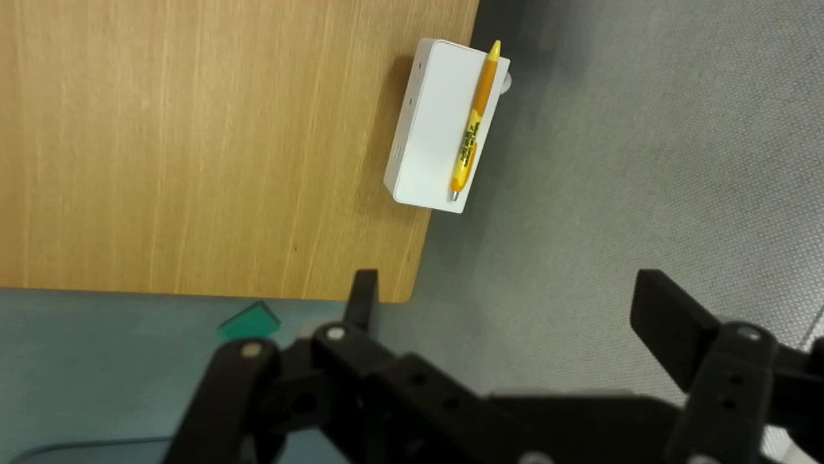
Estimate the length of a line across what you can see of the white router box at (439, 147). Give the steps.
True size ≈ 13.5 cm
Opposite edges: (424, 207), (467, 47)
Apparent size = √((467 - 424)² + (207 - 47)²) = 166 px
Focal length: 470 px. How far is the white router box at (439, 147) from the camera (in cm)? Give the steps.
Distance = focal length · true size / apparent size = 470 · 13.5 / 166 = 38.2 cm
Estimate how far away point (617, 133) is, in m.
0.395
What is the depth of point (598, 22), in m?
0.422
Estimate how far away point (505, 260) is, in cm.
52.8
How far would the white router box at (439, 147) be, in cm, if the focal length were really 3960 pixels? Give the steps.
Distance = focal length · true size / apparent size = 3960 · 13.5 / 166 = 322.0 cm
